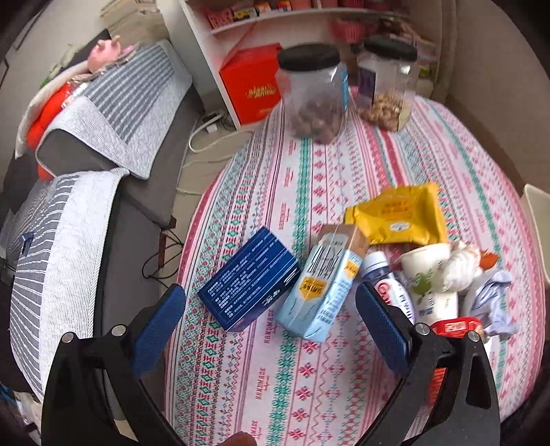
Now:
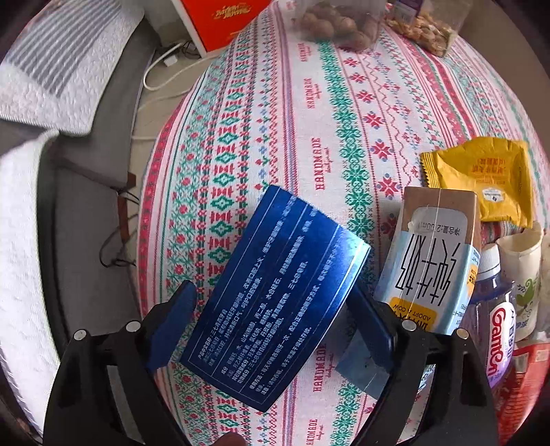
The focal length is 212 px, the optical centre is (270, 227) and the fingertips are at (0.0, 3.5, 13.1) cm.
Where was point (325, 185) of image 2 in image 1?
[283, 227]
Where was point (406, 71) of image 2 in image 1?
[355, 154]
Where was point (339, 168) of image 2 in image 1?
[292, 219]
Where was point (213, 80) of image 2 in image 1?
[238, 163]
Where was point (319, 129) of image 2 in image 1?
[287, 198]
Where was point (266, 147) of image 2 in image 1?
[258, 208]
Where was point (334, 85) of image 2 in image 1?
[303, 171]
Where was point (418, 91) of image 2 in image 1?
[358, 167]
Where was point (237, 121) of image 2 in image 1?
[246, 192]
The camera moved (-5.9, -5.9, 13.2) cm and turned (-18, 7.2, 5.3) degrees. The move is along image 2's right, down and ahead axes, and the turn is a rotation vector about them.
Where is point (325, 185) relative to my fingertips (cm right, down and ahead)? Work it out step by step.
Same point in image 1: (283, 227)
Lens distortion: small
Without the rotation = (283, 227) rotated by (18, -7.2, -5.3) degrees = (253, 158)
Disparity in x = 253 - 325 = -72 px
Pixels from centre = 253 - 270 = -17 px
Depth = (focal length × move right - pixels from centre × move ahead) / disparity = (212 × (-5.9) - (-17) × 13.2) / (-72) = (-1250.8 - (-224.4)) / (-72) = -1026.4 / (-72) = 14.3 cm
Right of the camera = (x - centre x) × depth / focal length = (325 - 270) × 14.3 / 212 = 3.7 cm
Down from the camera = (y - centre y) × depth / focal length = (185 - 227) × 14.3 / 212 = -2.8 cm
From the fingertips = (right, down, depth) - fingertips = (3.7, -2.8, 14.3) - (0.0, 3.5, 13.1) = (3.7, -6.3, 1.2) cm
If I closed now, would that point be between the fingertips? no
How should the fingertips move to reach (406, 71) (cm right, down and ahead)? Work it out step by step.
Same point in image 1: (355, 154)
Lens distortion: too large to triangulate
Depth ≈ 14.6 cm
Right of the camera ≈ 14.7 cm
Down from the camera ≈ -16.9 cm
From the fingertips = (right, down, depth) - fingertips = (14.7, -16.9, 14.6) - (0.0, 3.5, 13.1) = (14.7, -20.4, 1.5) cm
If I closed now, would that point be between the fingertips? no
